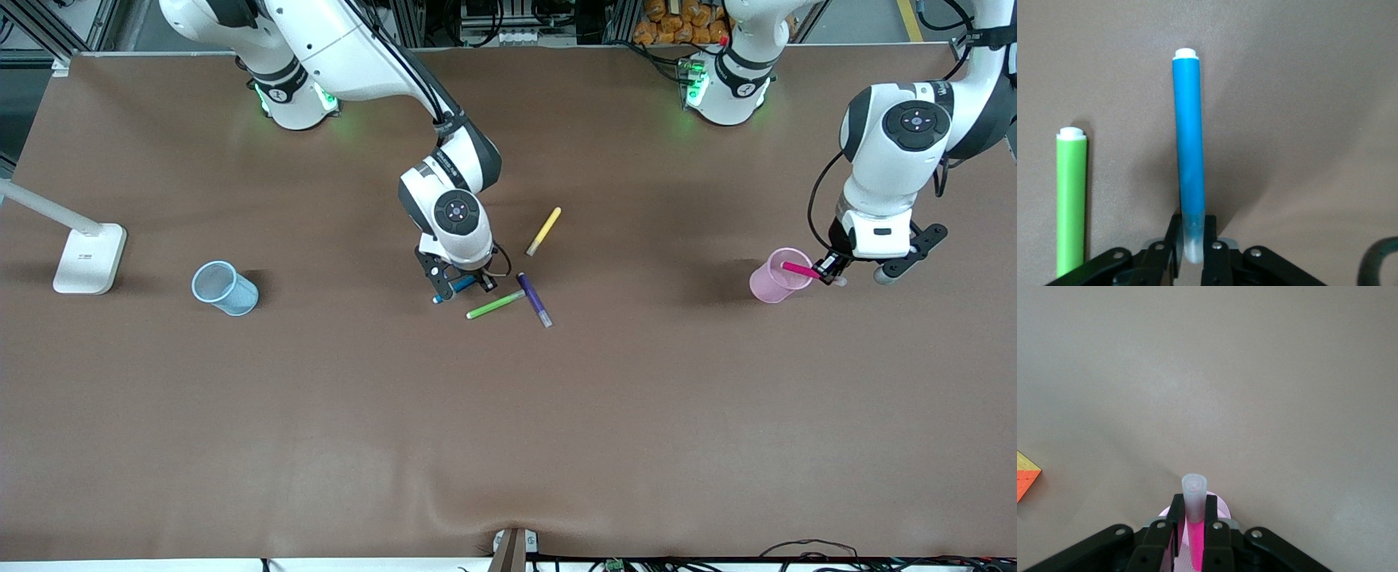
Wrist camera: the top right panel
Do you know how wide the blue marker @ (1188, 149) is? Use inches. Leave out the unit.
0.6
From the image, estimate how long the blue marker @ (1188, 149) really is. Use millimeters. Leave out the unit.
132
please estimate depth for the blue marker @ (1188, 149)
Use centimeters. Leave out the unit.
13.2
